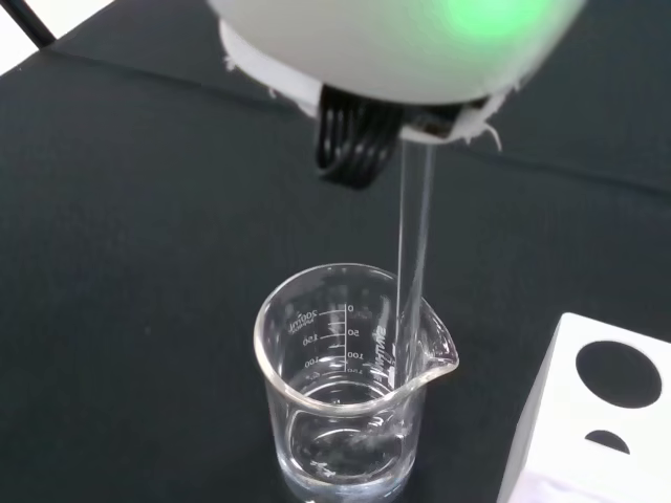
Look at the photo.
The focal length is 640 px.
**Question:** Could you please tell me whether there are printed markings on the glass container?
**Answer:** Yes, there are.

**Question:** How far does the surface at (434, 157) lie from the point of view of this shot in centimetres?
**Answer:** approx. 44.9 cm

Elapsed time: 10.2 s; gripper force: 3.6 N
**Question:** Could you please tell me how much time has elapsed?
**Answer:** 10.2 s

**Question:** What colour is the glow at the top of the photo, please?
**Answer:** The glow at the top is green.

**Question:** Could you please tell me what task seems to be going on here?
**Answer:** Holding a clear rod in a beaker

